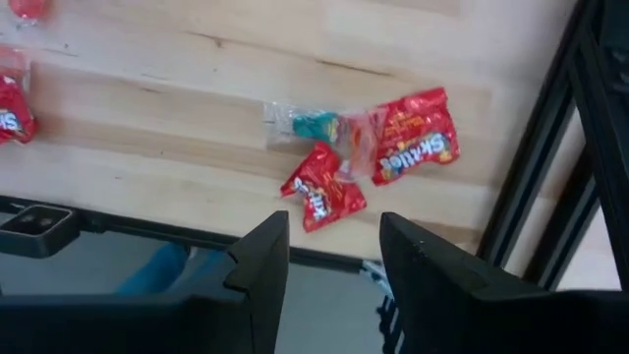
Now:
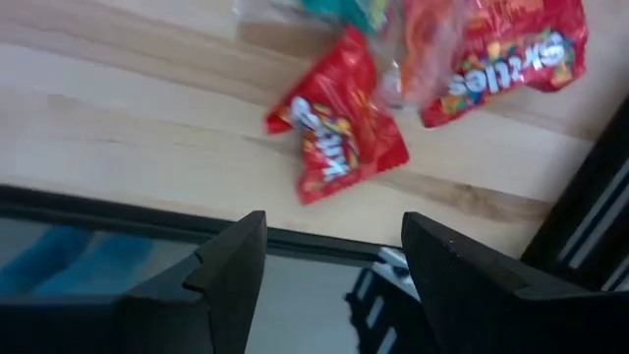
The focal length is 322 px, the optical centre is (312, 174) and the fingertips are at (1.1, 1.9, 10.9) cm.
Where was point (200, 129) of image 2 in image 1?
[251, 194]
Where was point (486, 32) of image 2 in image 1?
[395, 137]
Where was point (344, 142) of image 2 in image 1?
[323, 198]
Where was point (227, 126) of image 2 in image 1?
[264, 192]
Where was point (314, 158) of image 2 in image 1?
[308, 207]
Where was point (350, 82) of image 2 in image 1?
[321, 168]
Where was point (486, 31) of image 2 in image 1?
[395, 136]
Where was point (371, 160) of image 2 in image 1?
[343, 207]
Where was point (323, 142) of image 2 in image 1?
[313, 199]
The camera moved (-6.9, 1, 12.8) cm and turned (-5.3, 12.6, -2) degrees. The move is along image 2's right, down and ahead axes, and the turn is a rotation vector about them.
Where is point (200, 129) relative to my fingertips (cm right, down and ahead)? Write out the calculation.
In image 1: (251, 194)
Lens distortion: small
With the camera's turn undone = (251, 194) rotated by (5.3, -12.6, 2) degrees = (173, 161)
Disparity in y = 161 − 129 = 32 px
Pixels from centre = 161 − 174 = -13 px
Depth = (focal length × move down − pixels from centre × move ahead) / disparity = (322 × 1 − (-13) × 12.8) / 32 = (322 − (-166.4)) / 32 = 488.4 / 32 = 15.3 cm
Right of the camera = (x − centre x) × depth / focal length = (200 − 312) × 15.3 / 322 = -5.3 cm
Down from the camera = (y − centre y) × depth / focal length = (129 − 174) × 15.3 / 322 = -2.1 cm
From the fingertips = (right, down, depth) − fingertips = (-5.3, -2.1, 15.3) − (1.1, 1.9, 10.9) = (-6.4, -4.0, 4.4) cm
If I closed now, would that point be between the fingertips? no
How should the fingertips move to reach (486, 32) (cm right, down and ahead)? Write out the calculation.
In image 1: (395, 137)
Lens distortion: small
With the camera's turn undone = (395, 137) rotated by (5.3, -12.6, 2) degrees = (325, 110)
Disparity in x = 325 − 486 = -161 px
Pixels from centre = 325 − 312 = 13 px
Depth = (focal length × move right − pixels from centre × move ahead) / disparity = (322 × (-6.9) − 13 × 12.8) / (-161) = (-2221.8 − 166.4) / (-161) = -2388.2 / (-161) = 14.8 cm
Right of the camera = (x − centre x) × depth / focal length = (486 − 312) × 14.8 / 322 = 8.0 cm
Down from the camera = (y − centre y) × depth / focal length = (32 − 174) × 14.8 / 322 = -6.5 cm
From the fingertips = (right, down, depth) − fingertips = (8.0, -6.5, 14.8) − (1.1, 1.9, 10.9) = (6.9, -8.4, 3.9) cm
If I closed now, would that point be between the fingertips? no
